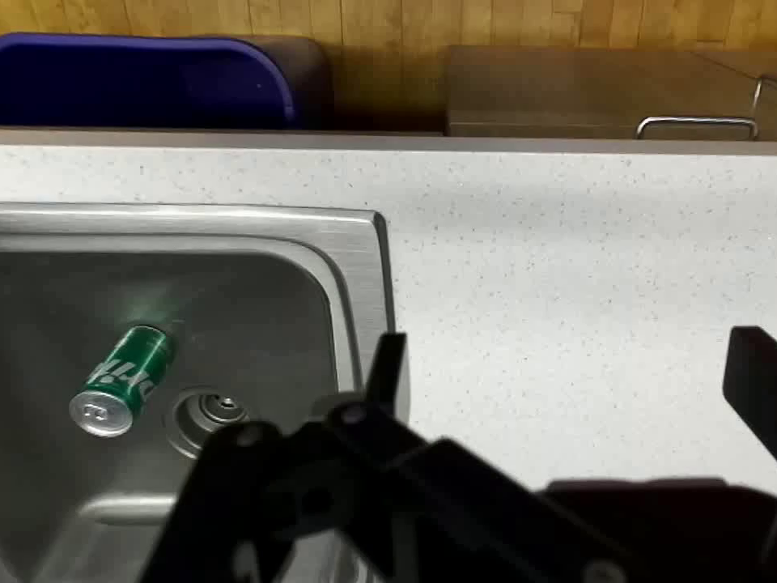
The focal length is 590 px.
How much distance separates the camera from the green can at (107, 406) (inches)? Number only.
21
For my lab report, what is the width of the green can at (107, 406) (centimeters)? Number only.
5
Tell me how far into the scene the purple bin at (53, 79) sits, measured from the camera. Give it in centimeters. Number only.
79
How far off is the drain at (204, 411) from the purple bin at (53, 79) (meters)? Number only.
0.49
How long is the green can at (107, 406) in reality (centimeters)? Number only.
12
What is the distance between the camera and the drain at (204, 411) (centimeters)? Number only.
72
